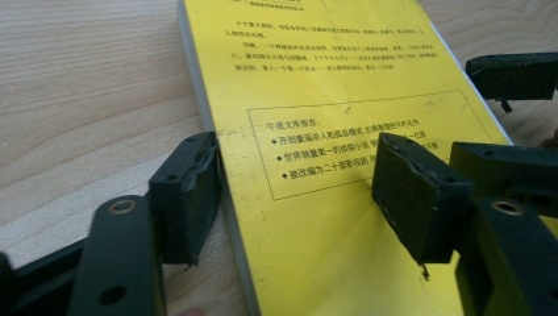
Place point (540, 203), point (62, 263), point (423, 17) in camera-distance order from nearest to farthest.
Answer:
point (62, 263) < point (540, 203) < point (423, 17)

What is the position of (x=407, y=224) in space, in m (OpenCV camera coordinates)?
(0.035, 0.018, 0.077)

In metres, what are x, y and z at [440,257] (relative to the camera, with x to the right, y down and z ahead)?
(0.041, 0.025, 0.072)

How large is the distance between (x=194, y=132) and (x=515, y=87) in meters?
0.170

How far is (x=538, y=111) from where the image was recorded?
0.186 metres

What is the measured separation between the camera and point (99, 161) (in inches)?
4.03

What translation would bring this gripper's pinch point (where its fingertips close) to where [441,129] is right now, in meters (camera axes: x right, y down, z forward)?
(0.064, -0.020, 0.015)

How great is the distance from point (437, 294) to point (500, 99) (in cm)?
13.1

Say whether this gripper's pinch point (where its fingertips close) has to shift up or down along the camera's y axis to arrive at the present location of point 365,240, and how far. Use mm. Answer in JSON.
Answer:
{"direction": "down", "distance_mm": 18}

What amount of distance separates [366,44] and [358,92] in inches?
1.62

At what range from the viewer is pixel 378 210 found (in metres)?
0.093

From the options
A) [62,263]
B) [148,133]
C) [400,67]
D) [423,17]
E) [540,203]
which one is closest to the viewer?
[62,263]

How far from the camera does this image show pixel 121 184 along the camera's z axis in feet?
0.332

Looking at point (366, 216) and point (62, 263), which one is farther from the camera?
point (366, 216)

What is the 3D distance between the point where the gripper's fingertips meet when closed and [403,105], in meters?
0.060

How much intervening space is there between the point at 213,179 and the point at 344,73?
7.0 cm

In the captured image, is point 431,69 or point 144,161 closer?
point 144,161

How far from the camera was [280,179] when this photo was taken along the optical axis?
86 millimetres

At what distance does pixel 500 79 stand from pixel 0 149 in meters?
0.226

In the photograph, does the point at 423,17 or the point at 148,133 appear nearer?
the point at 148,133

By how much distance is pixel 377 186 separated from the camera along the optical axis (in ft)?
0.305

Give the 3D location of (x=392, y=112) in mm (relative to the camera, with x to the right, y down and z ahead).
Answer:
(46, -19, 116)

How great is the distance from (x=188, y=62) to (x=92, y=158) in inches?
2.21

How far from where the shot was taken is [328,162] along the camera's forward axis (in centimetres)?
9.4

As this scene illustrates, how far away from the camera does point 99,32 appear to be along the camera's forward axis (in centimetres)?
12.5

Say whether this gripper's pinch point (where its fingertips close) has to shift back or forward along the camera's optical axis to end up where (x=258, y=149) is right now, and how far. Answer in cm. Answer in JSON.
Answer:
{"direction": "back", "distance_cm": 2.6}

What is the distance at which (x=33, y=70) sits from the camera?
110 mm
